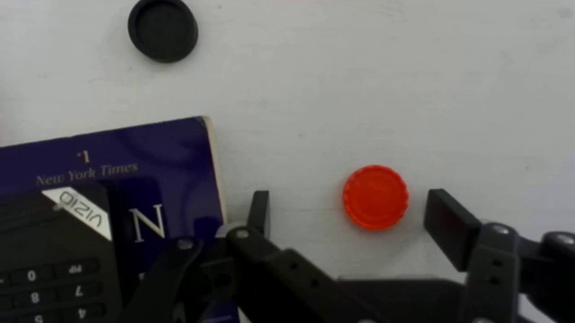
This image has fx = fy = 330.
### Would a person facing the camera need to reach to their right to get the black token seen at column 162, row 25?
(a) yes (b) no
(a) yes

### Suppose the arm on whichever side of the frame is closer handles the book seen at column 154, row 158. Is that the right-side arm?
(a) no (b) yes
(a) no

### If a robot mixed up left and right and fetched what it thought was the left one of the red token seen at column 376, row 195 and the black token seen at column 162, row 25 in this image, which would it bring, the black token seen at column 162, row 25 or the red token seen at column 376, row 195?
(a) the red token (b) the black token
(a) the red token

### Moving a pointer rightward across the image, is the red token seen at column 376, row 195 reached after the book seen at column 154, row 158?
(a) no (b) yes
(b) yes

